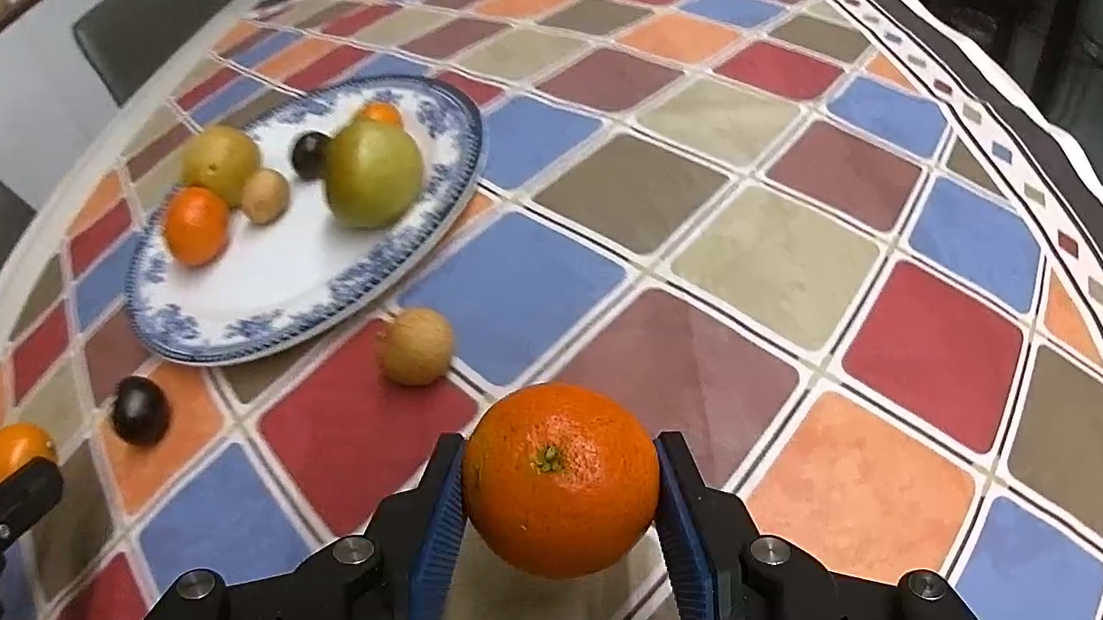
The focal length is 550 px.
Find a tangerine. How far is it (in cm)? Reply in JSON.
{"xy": [559, 464], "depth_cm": 9.5}
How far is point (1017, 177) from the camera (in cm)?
22.0
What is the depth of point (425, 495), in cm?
9.1
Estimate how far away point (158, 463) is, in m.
0.18
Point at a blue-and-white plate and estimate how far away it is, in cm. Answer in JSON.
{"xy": [297, 275], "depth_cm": 22.9}
